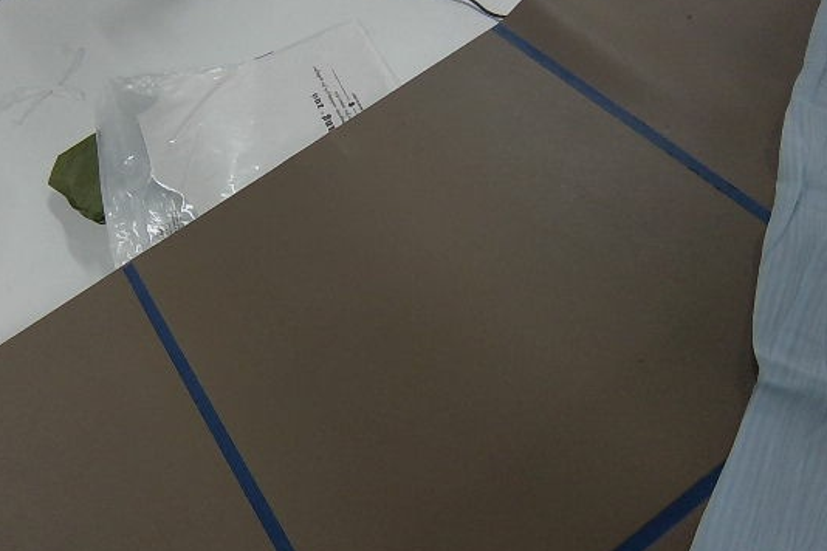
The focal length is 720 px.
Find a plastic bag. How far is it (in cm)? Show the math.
Pixel: (185, 136)
Edges: (101, 183), (350, 24)
Span in the image = √((350 - 101)² + (183 - 24)²) = 295 px
True span ≈ 35.6 cm
Depth = focal length · true span / span in the image = 720 · 35.6 / 295 = 86.9 cm
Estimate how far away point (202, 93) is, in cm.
84.8
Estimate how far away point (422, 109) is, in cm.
63.6
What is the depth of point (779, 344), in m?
0.456
